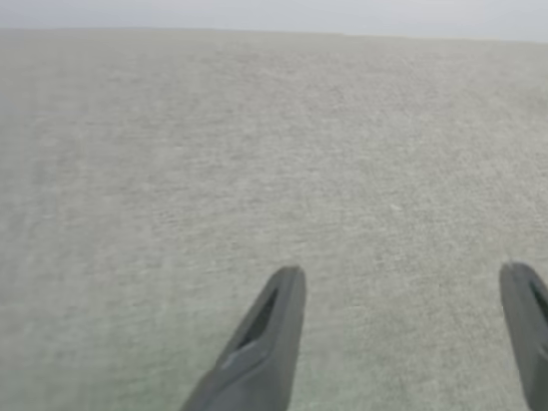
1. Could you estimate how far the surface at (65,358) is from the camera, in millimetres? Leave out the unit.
170
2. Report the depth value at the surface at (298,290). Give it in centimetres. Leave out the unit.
10.2
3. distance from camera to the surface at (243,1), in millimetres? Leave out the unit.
473
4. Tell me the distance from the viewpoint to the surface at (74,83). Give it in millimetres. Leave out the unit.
278
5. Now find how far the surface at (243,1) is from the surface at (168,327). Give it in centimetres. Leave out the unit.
37.5
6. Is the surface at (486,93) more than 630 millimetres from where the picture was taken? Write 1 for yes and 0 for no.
0
